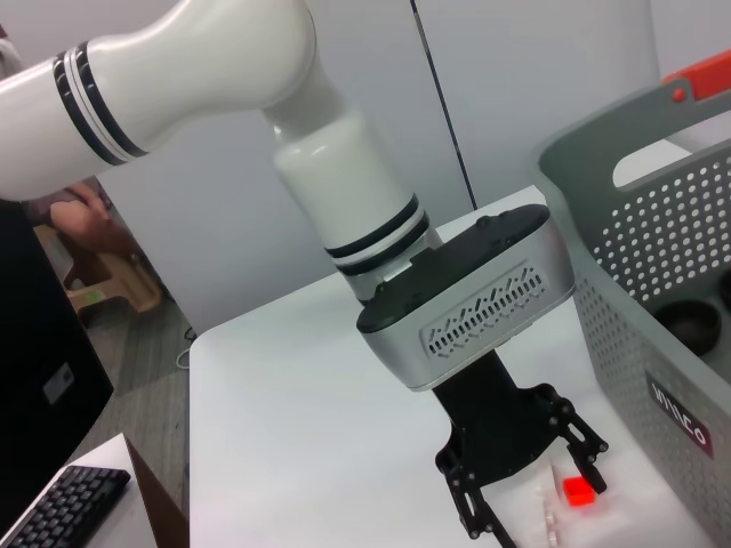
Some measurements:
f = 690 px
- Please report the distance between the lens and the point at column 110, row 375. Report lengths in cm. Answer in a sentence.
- Relative to the camera, the point at column 110, row 375 sits at a depth of 216.9 cm.
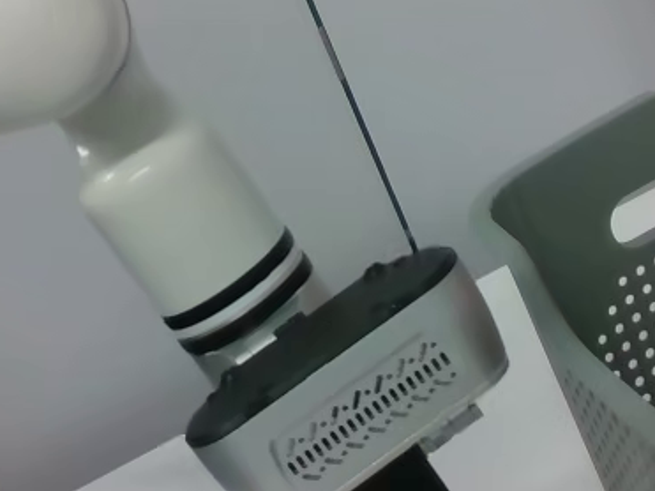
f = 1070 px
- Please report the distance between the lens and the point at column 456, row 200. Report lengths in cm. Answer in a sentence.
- Relative to the camera, the point at column 456, row 200 sits at a depth of 83.4 cm.
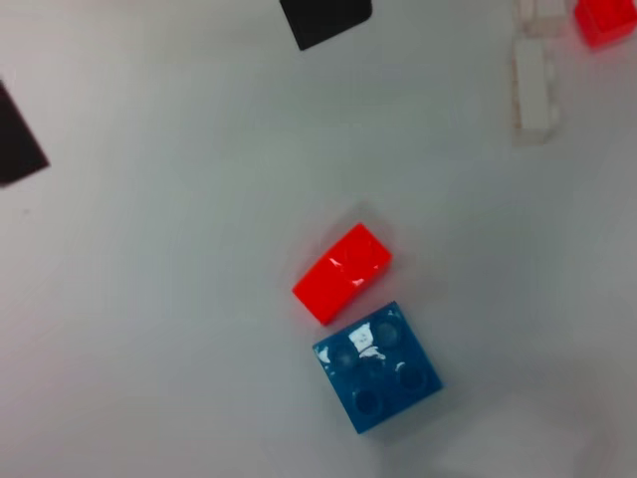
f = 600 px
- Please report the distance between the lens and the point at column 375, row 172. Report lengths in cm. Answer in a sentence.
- Relative to the camera, the point at column 375, row 172 sits at a depth of 21.0 cm.
